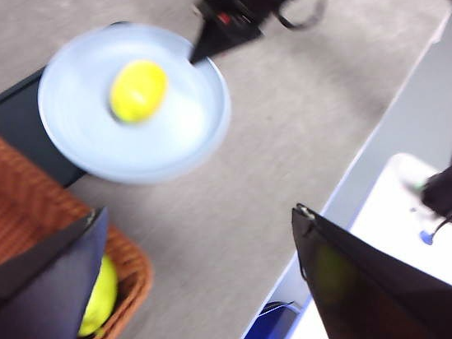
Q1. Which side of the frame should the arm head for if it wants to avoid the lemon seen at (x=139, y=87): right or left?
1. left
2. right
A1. 2

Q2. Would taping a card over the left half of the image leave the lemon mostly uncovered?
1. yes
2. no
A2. 2

